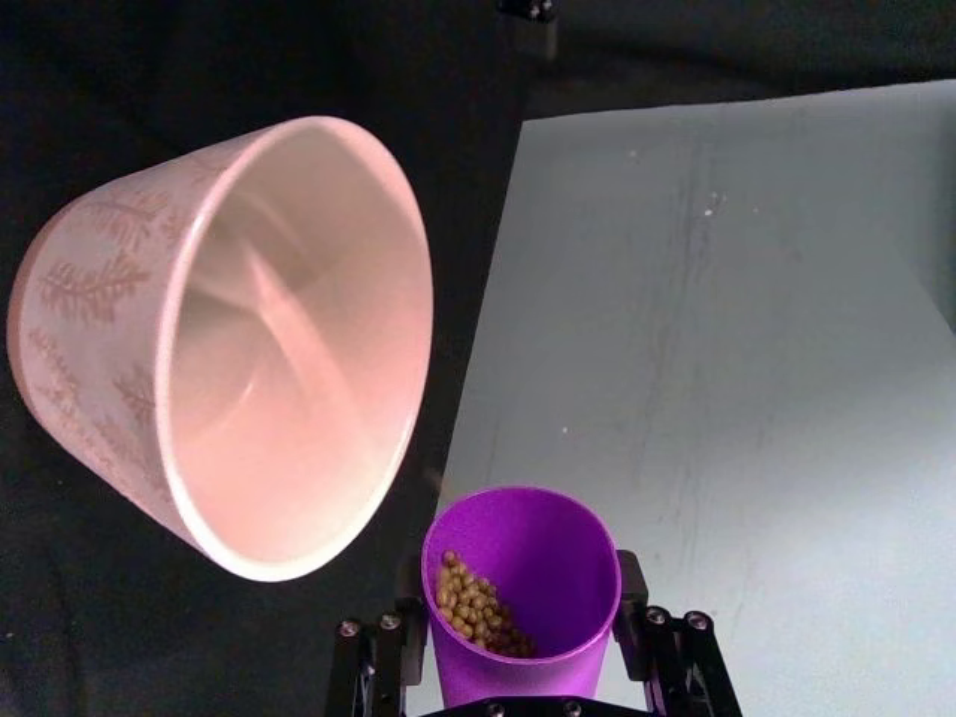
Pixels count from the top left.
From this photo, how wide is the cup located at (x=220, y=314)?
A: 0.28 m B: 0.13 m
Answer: B: 0.13 m
